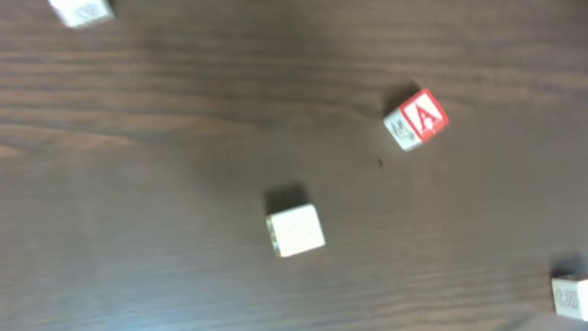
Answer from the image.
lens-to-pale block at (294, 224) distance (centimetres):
27.4
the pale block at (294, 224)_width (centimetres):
3.5
